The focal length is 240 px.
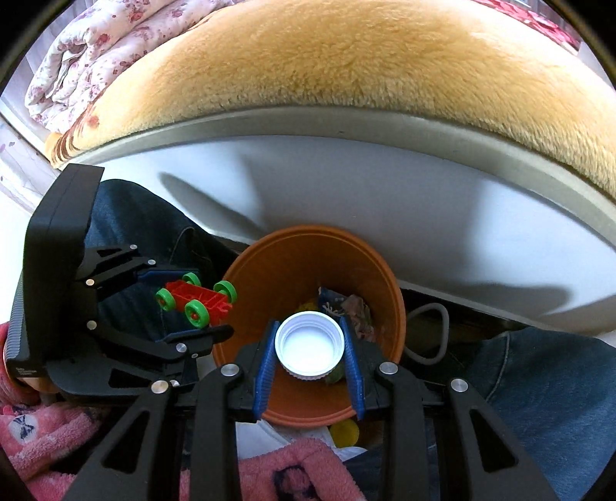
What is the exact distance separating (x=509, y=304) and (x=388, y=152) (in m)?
0.354

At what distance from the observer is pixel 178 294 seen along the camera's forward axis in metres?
0.159

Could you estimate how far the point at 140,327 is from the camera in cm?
19.1

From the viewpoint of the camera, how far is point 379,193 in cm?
19.4

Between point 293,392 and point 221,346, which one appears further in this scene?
point 293,392

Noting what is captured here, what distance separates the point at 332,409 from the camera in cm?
24.6

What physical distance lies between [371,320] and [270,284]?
194 mm

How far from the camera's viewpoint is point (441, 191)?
0.155 metres

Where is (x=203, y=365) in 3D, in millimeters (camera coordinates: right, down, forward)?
(-139, 127, 267)

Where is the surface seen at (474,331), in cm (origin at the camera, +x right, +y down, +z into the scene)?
(34.1, 13.2, 39.5)

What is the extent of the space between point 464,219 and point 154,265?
0.265 metres

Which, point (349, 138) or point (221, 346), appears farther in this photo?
point (221, 346)

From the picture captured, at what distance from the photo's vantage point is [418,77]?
63 millimetres

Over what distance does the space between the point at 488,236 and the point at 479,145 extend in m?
0.128

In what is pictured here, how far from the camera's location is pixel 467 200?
0.148m

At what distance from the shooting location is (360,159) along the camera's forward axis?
157mm

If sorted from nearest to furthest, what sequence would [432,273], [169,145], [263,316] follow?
[169,145]
[432,273]
[263,316]

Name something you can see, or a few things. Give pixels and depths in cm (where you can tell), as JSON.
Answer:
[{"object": "white cap", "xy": [309, 346], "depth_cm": 10.5}, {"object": "wrappers", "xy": [347, 305], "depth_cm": 43.7}, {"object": "tan fleece", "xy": [347, 58]}]
